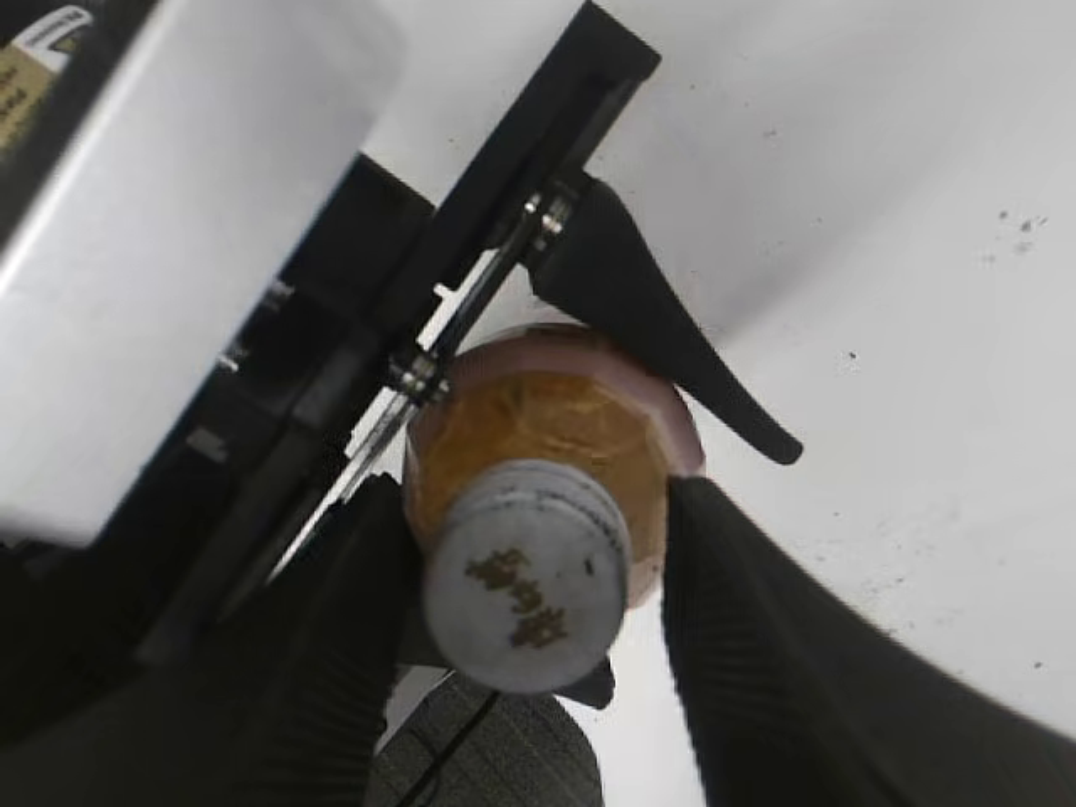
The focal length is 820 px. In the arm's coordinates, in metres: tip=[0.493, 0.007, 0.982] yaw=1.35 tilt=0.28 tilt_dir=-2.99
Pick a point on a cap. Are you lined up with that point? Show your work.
Cap: at (525, 577)
Spot straight below the gripper: (535, 546)
Offset right in the image ≈ -0.001 m
Offset up in the image ≈ -0.002 m
Image right, in the arm's axes = (cos(yaw), sin(yaw)) = (cos(1.35), sin(1.35)) = (0.219, 0.976)
Image up, in the arm's axes = (-sin(yaw), cos(yaw)) = (-0.976, 0.219)
Move = offset right × image right + offset up × image up = -0.001 × (0.219, 0.976) + (-0.002) × (-0.976, 0.219) = (0.002, -0.001) m
Target = tip + move = (0.493, 0.007) + (0.002, -0.001) = (0.495, 0.006) m
Length of the move = √(0.002² + (-0.001)²) = 0.002 m
Lined up (within 0.02 m)? 0.002 < 0.02, so yes
